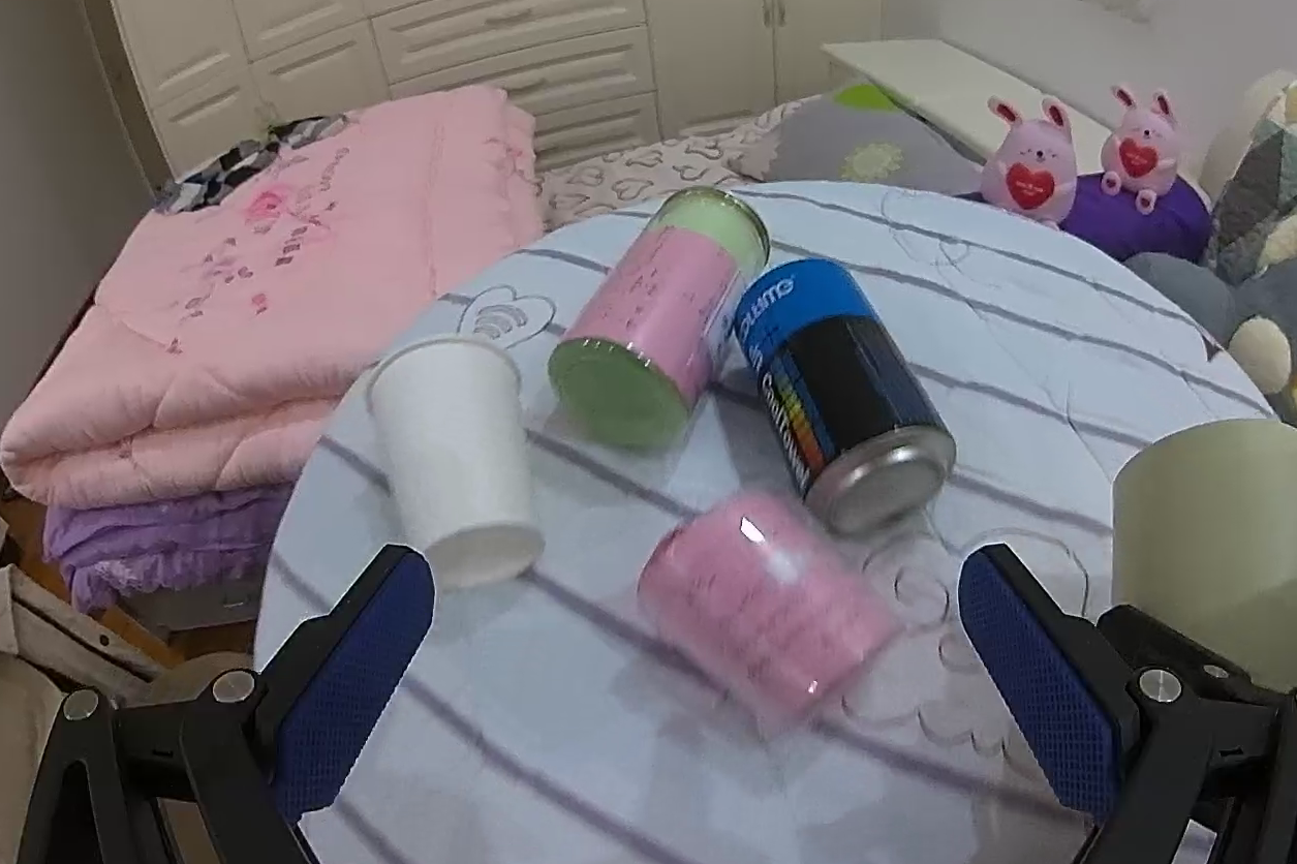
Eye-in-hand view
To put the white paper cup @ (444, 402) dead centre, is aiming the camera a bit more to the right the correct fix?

no

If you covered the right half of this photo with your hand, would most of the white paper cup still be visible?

yes

